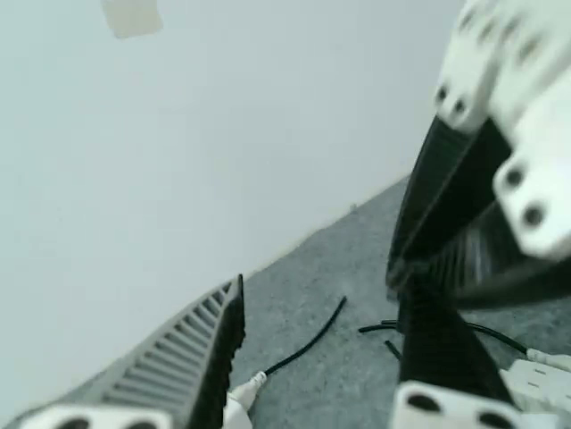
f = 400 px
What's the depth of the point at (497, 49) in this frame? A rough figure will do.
0.10 m, roughly.
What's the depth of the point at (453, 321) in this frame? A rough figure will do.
0.10 m, roughly.
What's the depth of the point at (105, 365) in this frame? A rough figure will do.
0.46 m, roughly.
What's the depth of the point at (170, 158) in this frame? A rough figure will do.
0.47 m, roughly.
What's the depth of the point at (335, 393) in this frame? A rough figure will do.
0.32 m, roughly.
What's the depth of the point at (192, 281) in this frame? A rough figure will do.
0.50 m, roughly.
